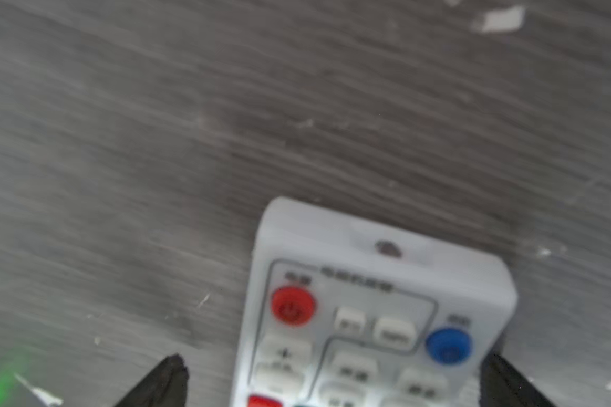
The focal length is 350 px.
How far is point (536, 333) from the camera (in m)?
0.088
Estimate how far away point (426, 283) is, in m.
0.062
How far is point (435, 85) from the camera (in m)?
0.060
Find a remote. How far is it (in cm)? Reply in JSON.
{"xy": [377, 312], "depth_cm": 6.5}
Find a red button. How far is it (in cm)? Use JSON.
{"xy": [293, 303], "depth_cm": 6.5}
